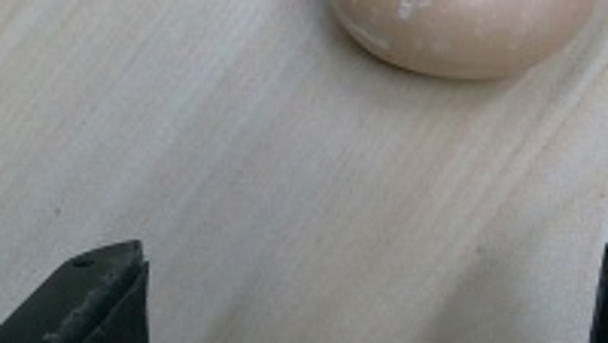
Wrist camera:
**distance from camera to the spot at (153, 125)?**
The depth at the spot at (153, 125) is 13.8 centimeters.

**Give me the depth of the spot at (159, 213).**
The spot at (159, 213) has a depth from the camera of 13.3 centimeters.

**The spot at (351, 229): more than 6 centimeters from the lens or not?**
Yes

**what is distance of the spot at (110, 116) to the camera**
From the lens, the spot at (110, 116) is about 13.9 centimeters away.

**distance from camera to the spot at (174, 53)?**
The camera is separated from the spot at (174, 53) by 14.3 centimeters.

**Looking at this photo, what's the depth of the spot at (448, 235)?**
Looking through the camera, the spot at (448, 235) is about 13.0 centimeters away.

